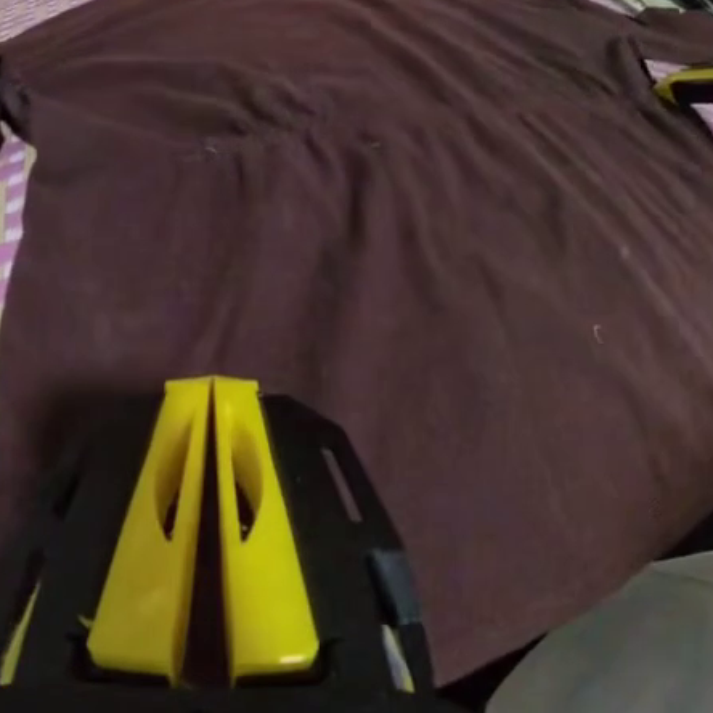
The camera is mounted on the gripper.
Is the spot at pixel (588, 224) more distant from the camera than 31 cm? no
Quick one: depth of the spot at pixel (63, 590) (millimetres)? Roughly 55 mm.
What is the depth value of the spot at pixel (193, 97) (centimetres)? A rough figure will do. Somewhere near 25 cm.
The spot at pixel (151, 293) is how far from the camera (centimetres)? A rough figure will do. Estimated at 18 cm.
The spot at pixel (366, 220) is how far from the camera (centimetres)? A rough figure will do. Around 22 cm.
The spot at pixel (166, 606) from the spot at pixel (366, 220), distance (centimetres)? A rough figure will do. It comes to 20 cm.
